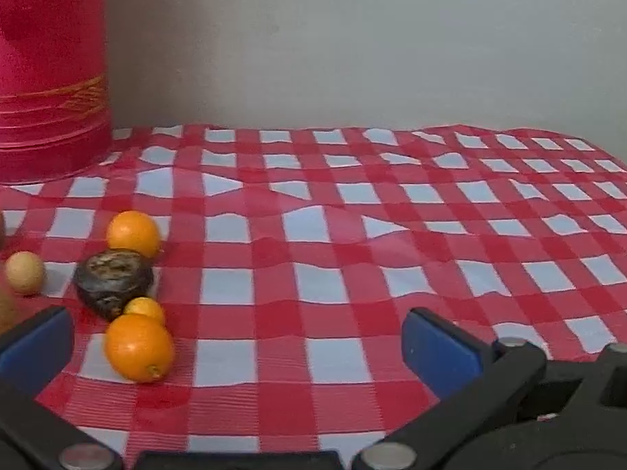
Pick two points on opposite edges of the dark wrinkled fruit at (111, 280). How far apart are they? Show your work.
True size ≈ 4.4 cm
Endpoints: (81, 302), (145, 257)
Size in the image = √((145 - 81)² + (302 - 257)²) = 78 px
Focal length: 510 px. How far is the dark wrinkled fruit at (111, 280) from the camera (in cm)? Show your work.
Distance = focal length · true size / size in the image = 510 · 4.4 / 78 = 28.8 cm
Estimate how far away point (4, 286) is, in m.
0.287
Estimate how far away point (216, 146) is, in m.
0.489
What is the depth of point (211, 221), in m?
0.364
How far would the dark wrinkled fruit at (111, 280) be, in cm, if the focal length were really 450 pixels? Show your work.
Distance = focal length · true size / size in the image = 450 · 4.4 / 78 = 25.4 cm
